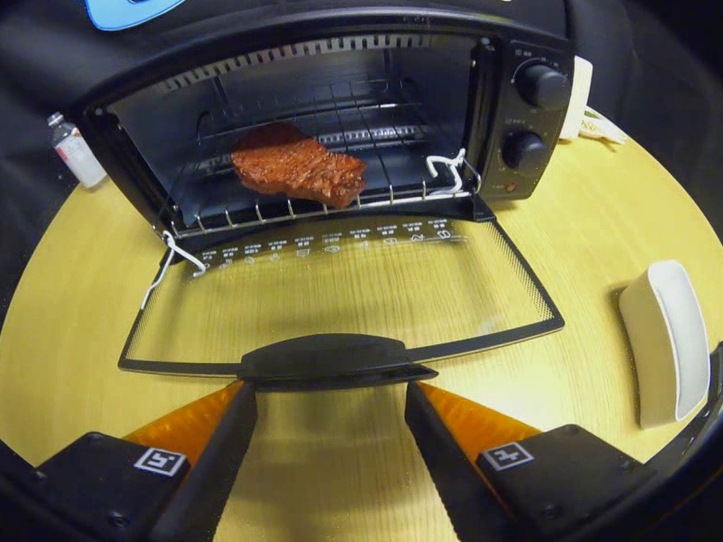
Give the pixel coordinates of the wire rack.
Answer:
(401, 160)

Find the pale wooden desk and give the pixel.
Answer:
(587,215)

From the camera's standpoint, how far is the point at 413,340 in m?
0.201

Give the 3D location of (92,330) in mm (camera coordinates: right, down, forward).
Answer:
(-275, 75, 220)

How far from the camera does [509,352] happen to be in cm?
18.8

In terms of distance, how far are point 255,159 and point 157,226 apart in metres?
0.113

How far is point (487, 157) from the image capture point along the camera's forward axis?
0.651 feet

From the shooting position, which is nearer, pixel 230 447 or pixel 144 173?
pixel 230 447

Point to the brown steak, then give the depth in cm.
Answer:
(298, 166), 17.1 cm

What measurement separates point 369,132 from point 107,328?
35.8 centimetres

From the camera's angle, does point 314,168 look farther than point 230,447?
Yes

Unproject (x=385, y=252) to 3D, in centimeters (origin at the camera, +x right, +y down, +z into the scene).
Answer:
(2.0, -1.7, 24.4)

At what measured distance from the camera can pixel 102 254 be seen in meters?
0.281

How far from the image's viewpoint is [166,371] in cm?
16.2

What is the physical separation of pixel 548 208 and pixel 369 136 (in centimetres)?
20.3

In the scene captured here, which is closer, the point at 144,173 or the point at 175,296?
the point at 144,173

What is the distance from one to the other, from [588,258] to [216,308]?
33.2 cm

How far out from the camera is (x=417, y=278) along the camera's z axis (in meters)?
0.229

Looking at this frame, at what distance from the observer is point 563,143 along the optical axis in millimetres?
334

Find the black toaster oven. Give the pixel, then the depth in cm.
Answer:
(521,117), 16.5 cm

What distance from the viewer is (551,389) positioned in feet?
0.551
